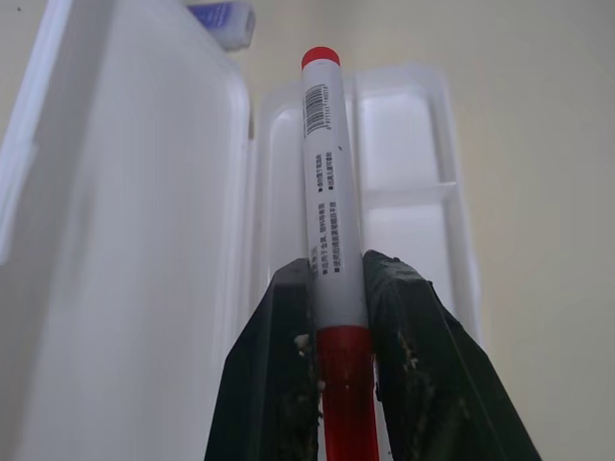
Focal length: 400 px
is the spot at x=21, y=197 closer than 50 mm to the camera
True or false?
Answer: false
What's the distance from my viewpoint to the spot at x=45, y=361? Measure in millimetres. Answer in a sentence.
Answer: The range from the camera to the spot at x=45, y=361 is 96 mm.
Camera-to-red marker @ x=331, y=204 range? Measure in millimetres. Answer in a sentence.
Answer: The range from the camera to the red marker @ x=331, y=204 is 101 mm.
